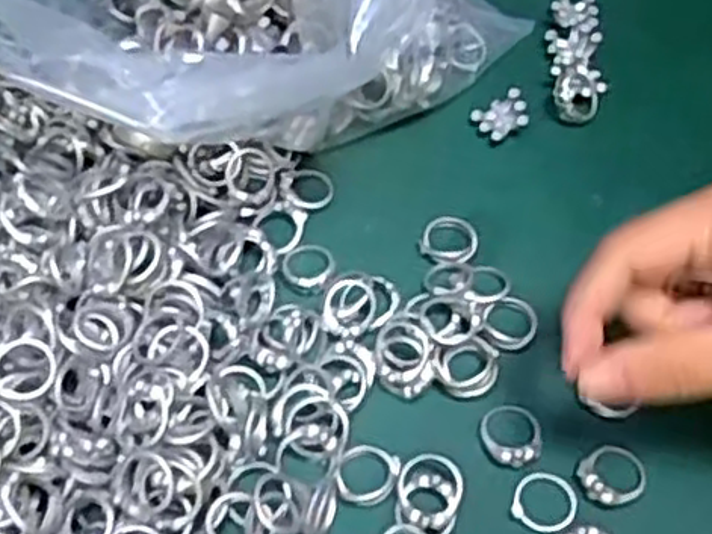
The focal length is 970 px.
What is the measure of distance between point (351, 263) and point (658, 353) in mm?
127

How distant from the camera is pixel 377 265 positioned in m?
0.372

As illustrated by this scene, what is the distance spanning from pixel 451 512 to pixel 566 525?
0.038 metres

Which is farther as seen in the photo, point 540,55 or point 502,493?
point 540,55

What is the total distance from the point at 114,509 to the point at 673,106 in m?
0.276

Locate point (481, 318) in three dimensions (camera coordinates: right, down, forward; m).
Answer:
(0.046, 0.019, 0.356)

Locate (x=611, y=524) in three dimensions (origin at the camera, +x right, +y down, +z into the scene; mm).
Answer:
(84, 84, 321)

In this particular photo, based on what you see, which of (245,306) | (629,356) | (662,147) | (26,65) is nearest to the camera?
(629,356)

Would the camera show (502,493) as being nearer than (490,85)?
Yes

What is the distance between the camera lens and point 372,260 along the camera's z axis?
0.374 meters

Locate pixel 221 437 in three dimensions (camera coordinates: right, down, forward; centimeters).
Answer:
(-4.5, 5.7, 32.6)

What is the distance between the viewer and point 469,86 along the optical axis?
1.365 ft

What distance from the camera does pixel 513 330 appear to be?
355mm

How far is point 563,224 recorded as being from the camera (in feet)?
1.257

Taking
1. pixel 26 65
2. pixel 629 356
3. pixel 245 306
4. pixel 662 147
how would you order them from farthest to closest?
pixel 662 147
pixel 245 306
pixel 26 65
pixel 629 356

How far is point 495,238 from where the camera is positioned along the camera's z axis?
1.245 feet

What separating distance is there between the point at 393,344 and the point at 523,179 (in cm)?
9.6

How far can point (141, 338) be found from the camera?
1.098ft

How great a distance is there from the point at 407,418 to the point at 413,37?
15.7 centimetres

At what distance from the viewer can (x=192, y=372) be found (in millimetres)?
332

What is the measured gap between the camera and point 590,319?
11.66 inches

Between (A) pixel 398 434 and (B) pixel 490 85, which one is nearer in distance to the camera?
(A) pixel 398 434

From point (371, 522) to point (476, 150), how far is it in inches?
6.42
